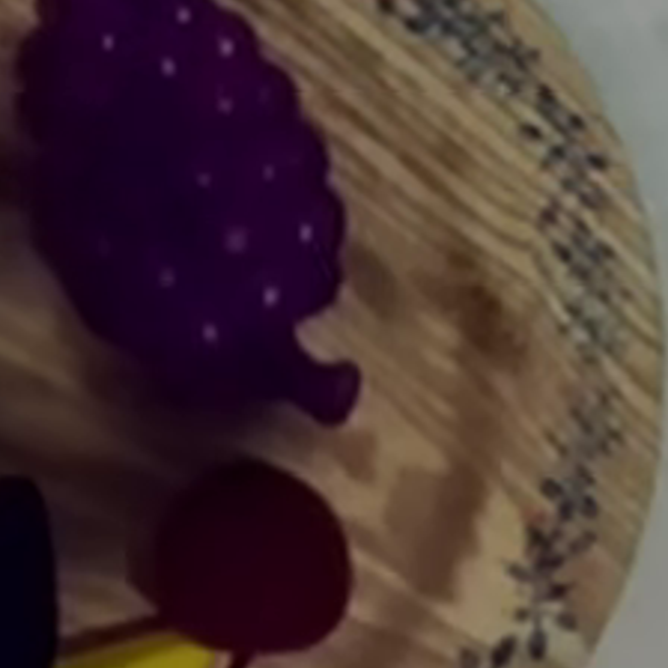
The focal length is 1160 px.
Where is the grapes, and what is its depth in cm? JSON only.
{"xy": [180, 159], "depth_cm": 25.7}
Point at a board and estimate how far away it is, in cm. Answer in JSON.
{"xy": [532, 323], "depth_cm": 32.4}
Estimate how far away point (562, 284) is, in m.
0.324
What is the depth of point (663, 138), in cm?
34.2
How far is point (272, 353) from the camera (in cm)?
26.9
